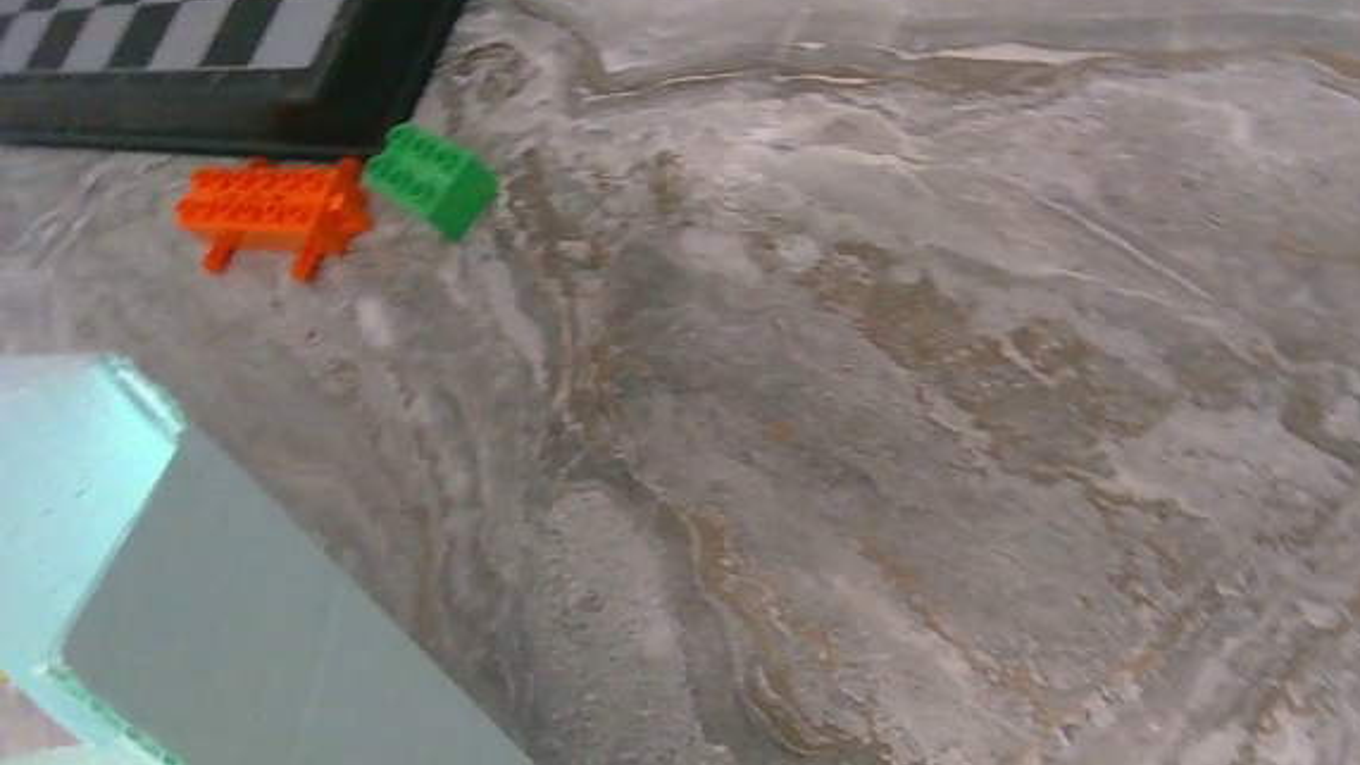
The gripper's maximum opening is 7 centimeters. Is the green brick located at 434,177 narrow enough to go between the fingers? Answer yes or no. Yes
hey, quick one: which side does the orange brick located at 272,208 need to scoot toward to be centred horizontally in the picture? Right
